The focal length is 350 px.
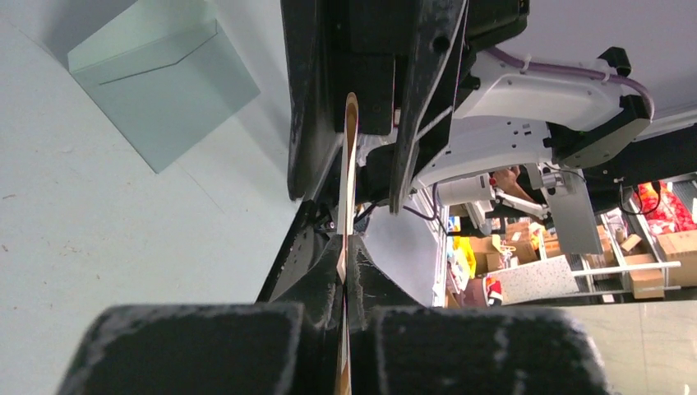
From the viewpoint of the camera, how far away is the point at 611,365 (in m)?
3.525

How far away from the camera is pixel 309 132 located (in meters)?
0.175

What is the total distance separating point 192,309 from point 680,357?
4726 millimetres

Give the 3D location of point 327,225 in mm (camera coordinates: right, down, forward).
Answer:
(-38, 43, 567)

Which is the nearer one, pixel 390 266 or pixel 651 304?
pixel 390 266

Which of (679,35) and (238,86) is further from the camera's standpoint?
(679,35)

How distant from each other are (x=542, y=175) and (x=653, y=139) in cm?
25.8

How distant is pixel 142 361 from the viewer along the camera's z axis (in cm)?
3.1

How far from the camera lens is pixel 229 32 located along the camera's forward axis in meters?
0.494

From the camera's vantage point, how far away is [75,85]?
1.013 ft

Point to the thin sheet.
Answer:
(350, 156)

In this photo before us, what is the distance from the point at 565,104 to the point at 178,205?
0.420 m

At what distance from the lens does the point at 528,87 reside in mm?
346

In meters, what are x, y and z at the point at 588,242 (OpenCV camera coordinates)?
(0.666, 0.124, 0.982)

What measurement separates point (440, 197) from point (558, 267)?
3.236m

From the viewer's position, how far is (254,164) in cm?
47.7

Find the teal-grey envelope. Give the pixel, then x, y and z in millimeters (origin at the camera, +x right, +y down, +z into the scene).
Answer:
[160, 86], at (-206, -120, 380)

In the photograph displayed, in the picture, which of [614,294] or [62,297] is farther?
[614,294]

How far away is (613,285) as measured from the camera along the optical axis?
3631mm
